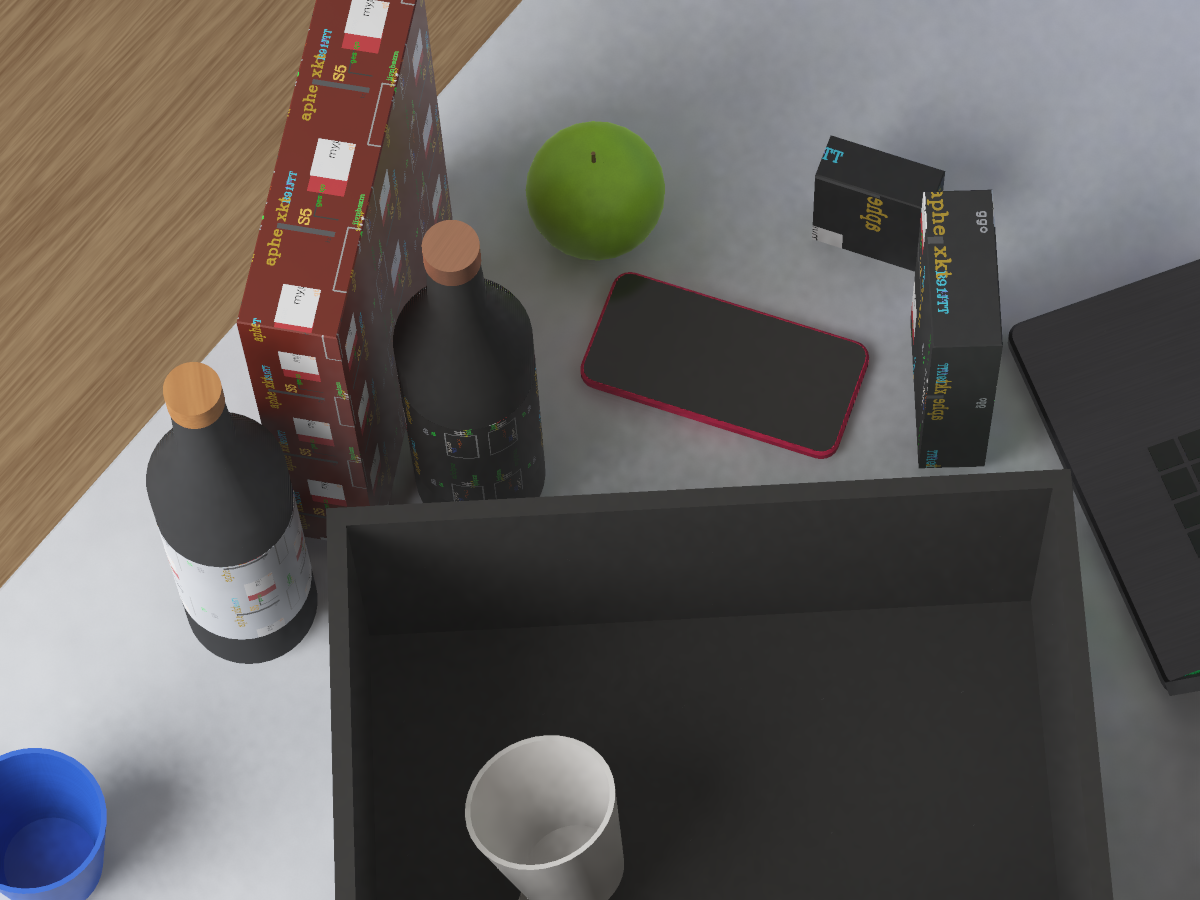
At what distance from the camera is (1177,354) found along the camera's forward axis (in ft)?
8.020

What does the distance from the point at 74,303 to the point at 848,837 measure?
1252 mm

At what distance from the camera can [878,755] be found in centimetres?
236.1

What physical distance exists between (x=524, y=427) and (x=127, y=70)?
1.258m

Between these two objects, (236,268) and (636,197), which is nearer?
(636,197)

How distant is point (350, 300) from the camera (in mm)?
2177

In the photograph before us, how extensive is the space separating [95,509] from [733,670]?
38.4 cm

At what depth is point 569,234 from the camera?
2.441 meters

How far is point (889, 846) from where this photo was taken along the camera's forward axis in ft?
7.677

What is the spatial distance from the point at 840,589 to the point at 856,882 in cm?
16.6

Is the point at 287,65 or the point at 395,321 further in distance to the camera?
the point at 287,65

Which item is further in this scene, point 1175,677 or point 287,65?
point 287,65

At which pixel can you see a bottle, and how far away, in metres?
(468,378), 2.241 metres

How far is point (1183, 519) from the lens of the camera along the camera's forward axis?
94.58 inches

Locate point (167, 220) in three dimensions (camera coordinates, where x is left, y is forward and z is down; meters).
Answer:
(0.355, 3.435, -0.188)

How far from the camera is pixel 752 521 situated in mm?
2266

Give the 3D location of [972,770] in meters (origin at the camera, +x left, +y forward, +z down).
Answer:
(-0.210, 2.356, 0.180)

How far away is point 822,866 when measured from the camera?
233.6cm
